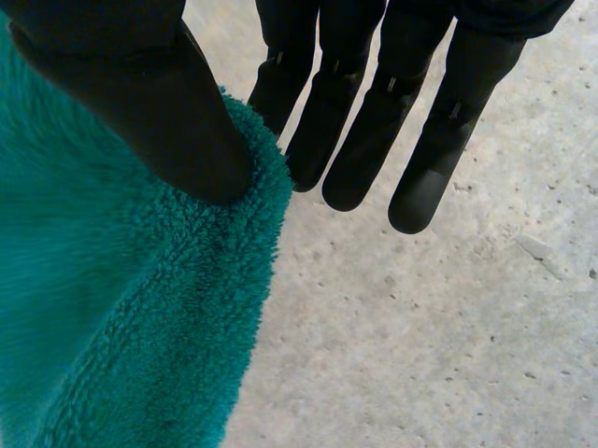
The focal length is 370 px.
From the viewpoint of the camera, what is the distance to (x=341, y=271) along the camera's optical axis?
1.669 feet

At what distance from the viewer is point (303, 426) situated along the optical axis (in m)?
0.471

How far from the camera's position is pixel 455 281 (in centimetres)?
48.4

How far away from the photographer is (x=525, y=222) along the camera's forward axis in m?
0.488

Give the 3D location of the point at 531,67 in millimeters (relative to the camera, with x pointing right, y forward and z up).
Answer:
(346, 536, 226)

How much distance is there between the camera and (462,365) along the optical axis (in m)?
0.460

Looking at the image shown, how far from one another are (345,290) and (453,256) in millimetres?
152

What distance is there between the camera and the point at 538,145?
0.510 metres

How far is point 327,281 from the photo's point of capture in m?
0.509

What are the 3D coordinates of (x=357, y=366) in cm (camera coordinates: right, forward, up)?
(8.0, 47.8, -19.0)

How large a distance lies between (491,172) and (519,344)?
23.0 centimetres

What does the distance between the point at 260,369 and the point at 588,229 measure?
472 mm

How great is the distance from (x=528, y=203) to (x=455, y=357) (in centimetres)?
23.0

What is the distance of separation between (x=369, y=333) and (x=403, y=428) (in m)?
0.120

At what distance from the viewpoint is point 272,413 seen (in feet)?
1.584

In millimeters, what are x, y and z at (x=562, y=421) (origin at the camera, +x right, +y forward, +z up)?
(316, 432, -238)

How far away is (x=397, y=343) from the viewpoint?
477 millimetres

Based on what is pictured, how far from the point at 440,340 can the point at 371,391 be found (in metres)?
0.110
